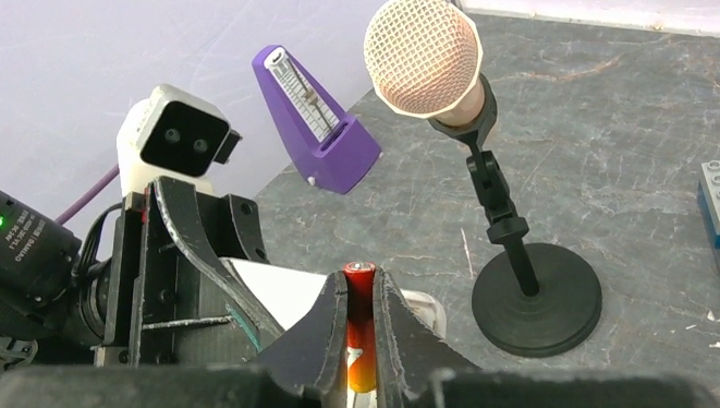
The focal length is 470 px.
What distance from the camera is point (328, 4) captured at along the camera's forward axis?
2.502ft

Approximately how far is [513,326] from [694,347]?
13.5cm

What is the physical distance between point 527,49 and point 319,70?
32.7 centimetres

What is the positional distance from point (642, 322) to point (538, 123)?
28.4 centimetres

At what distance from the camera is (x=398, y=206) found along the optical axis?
1.953 ft

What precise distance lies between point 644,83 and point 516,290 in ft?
1.04

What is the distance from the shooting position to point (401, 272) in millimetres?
522

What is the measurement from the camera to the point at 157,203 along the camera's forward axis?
0.764ft

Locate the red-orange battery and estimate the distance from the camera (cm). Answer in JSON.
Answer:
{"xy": [360, 292], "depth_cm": 13.5}

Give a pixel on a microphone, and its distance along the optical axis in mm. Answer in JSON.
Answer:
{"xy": [422, 55], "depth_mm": 181}

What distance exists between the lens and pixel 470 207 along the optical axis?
0.54m

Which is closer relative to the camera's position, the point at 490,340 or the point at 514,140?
the point at 490,340

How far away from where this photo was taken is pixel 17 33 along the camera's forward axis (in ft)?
1.84

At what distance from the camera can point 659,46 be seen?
22.81 inches

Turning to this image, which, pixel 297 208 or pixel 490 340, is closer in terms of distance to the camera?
pixel 490 340

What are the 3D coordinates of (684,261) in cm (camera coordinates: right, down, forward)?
(28.0, 4.9, 39.6)

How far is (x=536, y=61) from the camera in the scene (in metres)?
0.66

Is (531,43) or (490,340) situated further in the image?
(531,43)

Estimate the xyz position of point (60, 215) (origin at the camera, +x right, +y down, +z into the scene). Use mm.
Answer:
(-410, 16, 647)
